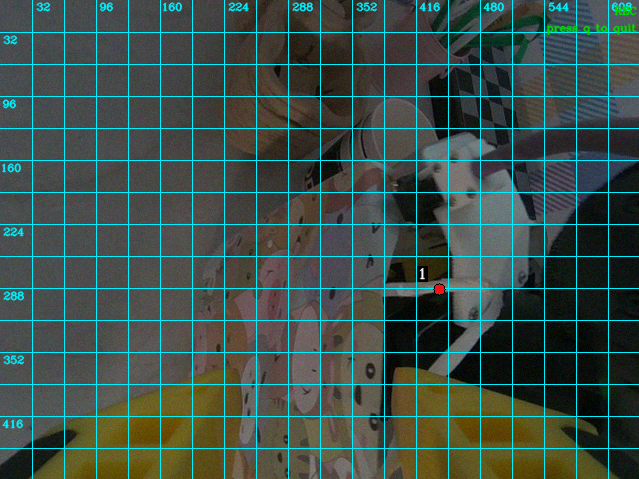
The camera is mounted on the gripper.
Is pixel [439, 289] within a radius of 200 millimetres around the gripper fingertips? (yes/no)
yes
